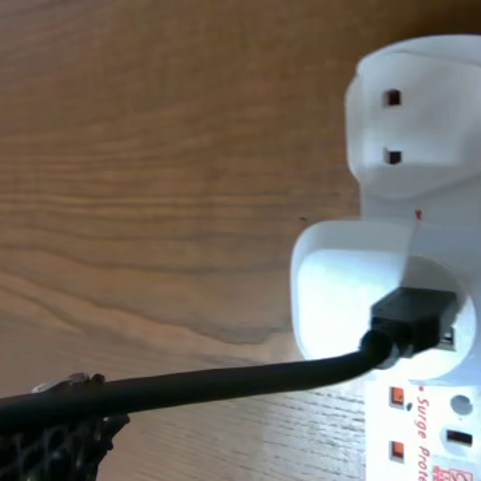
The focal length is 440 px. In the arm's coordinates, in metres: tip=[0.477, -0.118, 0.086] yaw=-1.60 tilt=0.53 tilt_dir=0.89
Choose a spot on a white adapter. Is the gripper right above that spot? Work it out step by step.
White adapter: at (460, 98)
Going straight down, the gripper lands at: (357, 340)
Error right in the picture ≈ 0.024 m
Error up in the picture ≈ 0.073 m
Picture right, in the arm's axes = (cos(yaw), sin(yaw)) = (cos(-1.60), sin(-1.60)) = (-0.029, -1.000)
Picture up, in the arm's axes = (-sin(yaw), cos(yaw)) = (1.000, -0.029)
Move = error right × picture right + error up × picture up = 0.024 × (-0.029, -1.000) + 0.073 × (1.000, -0.029) = (0.072, -0.026) m
New position = tip + move = (0.477, -0.118) + (0.072, -0.026) = (0.549, -0.144) m
Distance to move = √(0.072² + (-0.026)²) = 0.077 m
Lined up (within 0.02 m)? 0.077 ≥ 0.02, so no
